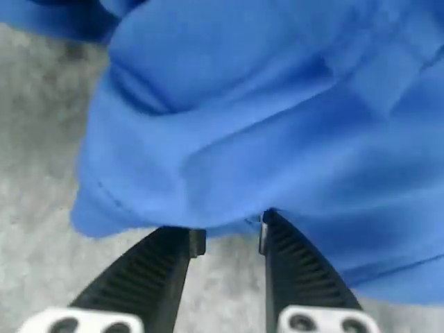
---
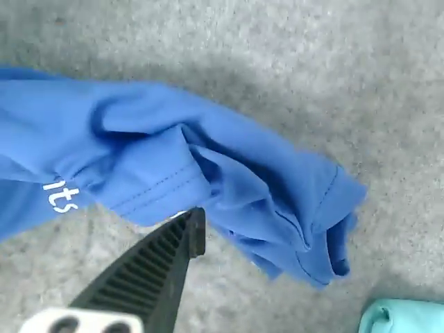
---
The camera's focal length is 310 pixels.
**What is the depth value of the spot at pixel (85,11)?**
The spot at pixel (85,11) has a depth from the camera of 0.192 metres.

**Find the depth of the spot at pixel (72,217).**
The z-distance from the camera to the spot at pixel (72,217) is 0.213 metres.

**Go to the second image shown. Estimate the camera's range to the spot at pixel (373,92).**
In camera coordinates, the spot at pixel (373,92) has a depth of 0.217 metres.

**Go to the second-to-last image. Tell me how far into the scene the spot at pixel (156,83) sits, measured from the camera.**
The spot at pixel (156,83) lies at roughly 0.075 metres from the camera.

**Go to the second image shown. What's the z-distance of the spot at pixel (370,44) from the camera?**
The depth of the spot at pixel (370,44) is 0.211 metres.

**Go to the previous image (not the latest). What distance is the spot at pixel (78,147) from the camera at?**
Looking through the camera, the spot at pixel (78,147) is about 0.132 metres away.

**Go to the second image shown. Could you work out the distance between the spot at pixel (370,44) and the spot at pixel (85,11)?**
Between the spot at pixel (370,44) and the spot at pixel (85,11), the distance is 0.184 metres.

